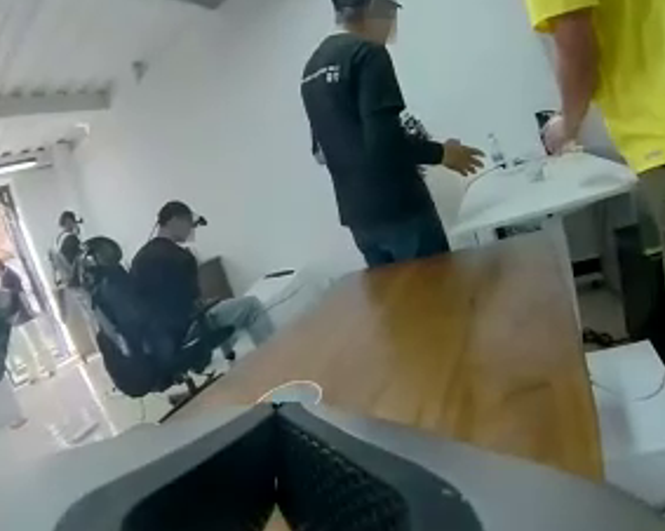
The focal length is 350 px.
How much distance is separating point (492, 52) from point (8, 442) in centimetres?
427.7

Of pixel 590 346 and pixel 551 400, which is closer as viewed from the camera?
pixel 551 400

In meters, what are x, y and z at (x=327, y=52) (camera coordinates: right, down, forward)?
(0.001, -0.651, 0.977)

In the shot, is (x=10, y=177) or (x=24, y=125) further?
(x=10, y=177)

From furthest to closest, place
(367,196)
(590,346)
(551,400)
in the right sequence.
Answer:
(590,346) → (367,196) → (551,400)

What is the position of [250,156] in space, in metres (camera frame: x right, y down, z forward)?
(-0.624, -0.843, 2.580)

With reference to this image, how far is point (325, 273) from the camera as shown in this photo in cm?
263.1

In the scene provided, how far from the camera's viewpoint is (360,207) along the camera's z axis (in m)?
1.132

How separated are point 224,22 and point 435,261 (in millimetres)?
2529

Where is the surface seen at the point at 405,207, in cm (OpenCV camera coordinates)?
(22.7, -17.5, 108.5)

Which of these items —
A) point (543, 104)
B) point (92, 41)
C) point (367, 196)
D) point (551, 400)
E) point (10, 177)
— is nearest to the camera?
point (551, 400)

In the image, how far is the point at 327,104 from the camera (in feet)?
3.304

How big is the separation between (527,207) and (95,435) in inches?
106.88

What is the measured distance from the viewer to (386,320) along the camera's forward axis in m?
0.673

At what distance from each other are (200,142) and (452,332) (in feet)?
9.205

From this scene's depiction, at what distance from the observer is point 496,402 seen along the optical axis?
366 mm

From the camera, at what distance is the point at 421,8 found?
173.0 cm

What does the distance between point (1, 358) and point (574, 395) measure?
58.0cm

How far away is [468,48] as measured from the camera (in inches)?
67.69

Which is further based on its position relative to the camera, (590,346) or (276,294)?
(276,294)

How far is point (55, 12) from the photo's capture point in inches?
63.52

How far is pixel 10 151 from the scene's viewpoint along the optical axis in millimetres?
3146

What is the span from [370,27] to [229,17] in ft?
6.158
